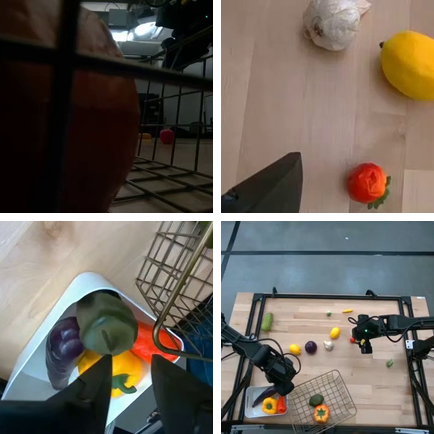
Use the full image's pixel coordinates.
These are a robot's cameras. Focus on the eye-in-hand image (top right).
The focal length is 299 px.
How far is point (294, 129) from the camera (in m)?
0.252
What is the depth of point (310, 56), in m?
0.264
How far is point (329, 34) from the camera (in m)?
0.237
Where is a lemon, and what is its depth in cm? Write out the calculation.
Location: (417, 64)
Endpoints: (418, 33), (418, 99)
Span in pixels = 99 − 33 = 66 px
Real span ≈ 5.4 cm
Depth = focal length × real span / span in pixels = 299 × 5.4 / 66 = 24.5 cm
